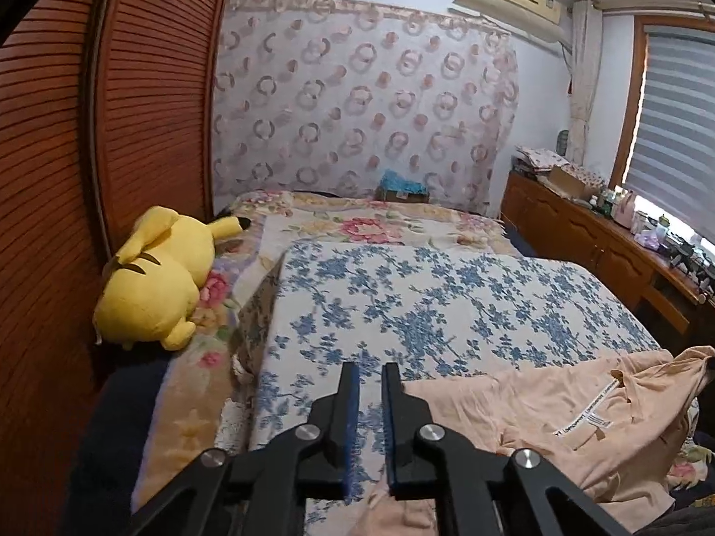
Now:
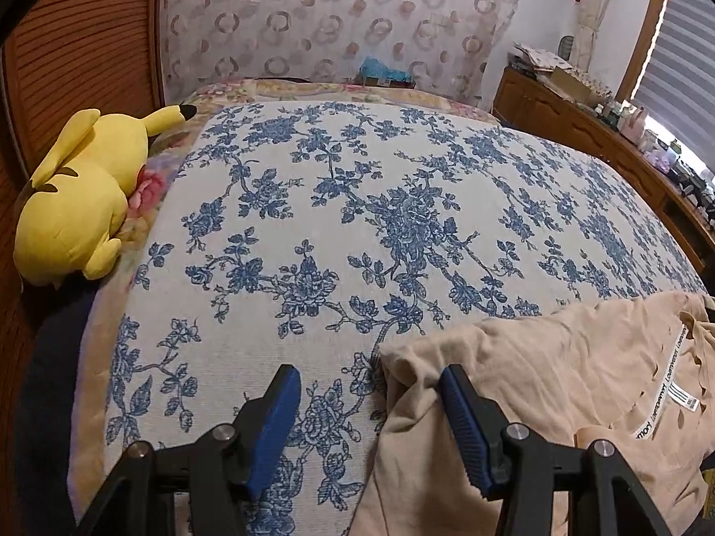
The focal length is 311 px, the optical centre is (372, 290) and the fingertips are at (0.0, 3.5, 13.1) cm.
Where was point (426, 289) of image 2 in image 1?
[423, 366]
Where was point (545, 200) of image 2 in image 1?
[507, 310]
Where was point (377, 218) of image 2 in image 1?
[399, 330]
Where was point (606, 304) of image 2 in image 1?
[536, 370]
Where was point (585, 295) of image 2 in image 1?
[523, 367]
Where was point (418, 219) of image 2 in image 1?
[422, 330]
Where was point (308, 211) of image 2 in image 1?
[361, 325]
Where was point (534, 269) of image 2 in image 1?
[488, 354]
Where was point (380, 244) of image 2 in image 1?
[400, 344]
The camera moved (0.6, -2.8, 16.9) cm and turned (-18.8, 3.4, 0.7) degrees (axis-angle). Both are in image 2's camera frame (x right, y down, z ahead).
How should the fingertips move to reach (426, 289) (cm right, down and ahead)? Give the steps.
In image 1: (423, 366)
Lens distortion: too large to triangulate
Depth ≈ 16.5 cm
Right of the camera = (x − centre x) × depth / focal length = (426 − 372) × 16.5 / 311 = 2.9 cm
Down from the camera = (y − centre y) × depth / focal length = (289 − 290) × 16.5 / 311 = -0.1 cm
Offset = (right, down, depth) − fingertips = (2.9, -0.1, 16.5) − (0.0, 3.5, 13.1) = (2.9, -3.6, 3.4) cm
Is that point where the fingertips would close? no
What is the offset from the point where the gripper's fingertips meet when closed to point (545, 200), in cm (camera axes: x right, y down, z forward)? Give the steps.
In image 1: (507, 310)
Lens distortion: too large to triangulate
Depth ≈ 26.0 cm
Right of the camera ≈ 16.9 cm
Down from the camera ≈ -8.8 cm
Offset = (right, down, depth) − fingertips = (16.9, -8.8, 26.0) − (0.0, 3.5, 13.1) = (16.9, -12.3, 12.9) cm
Is that point where the fingertips would close? no
